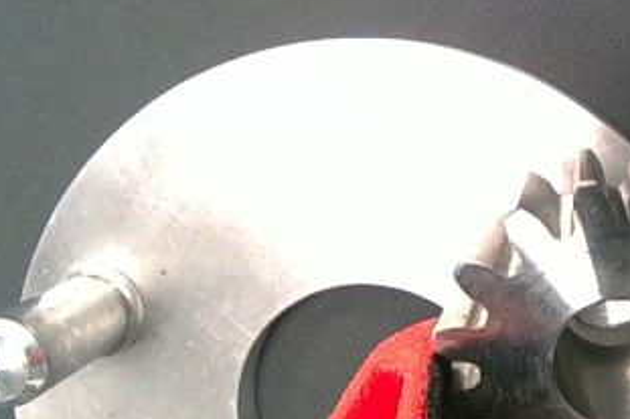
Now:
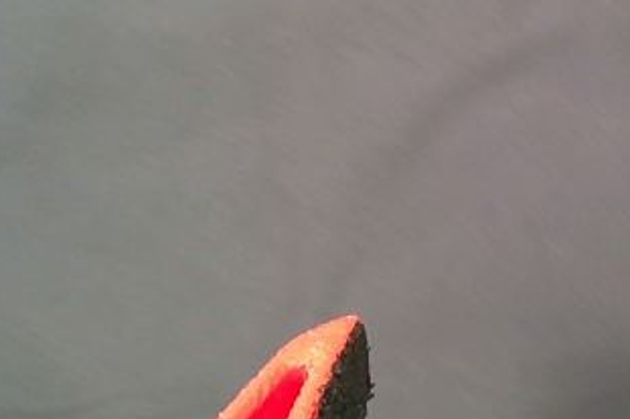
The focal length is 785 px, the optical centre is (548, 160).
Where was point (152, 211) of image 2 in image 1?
out of view
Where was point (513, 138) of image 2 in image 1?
out of view
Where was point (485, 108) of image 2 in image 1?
out of view
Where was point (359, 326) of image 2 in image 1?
on the gripper
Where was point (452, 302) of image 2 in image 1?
out of view
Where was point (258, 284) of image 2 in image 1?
out of view
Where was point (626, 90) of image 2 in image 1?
out of view
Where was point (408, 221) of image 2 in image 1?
out of view
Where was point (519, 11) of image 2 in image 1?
out of view
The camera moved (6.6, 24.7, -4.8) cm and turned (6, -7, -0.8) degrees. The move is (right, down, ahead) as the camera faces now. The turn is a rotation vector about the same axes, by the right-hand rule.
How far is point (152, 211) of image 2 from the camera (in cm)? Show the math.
In image 1: out of view, so can't triangulate
Depth ≈ 20.6 cm
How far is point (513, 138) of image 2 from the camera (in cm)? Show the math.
In image 1: out of view, so can't triangulate
Depth ≈ 18.9 cm
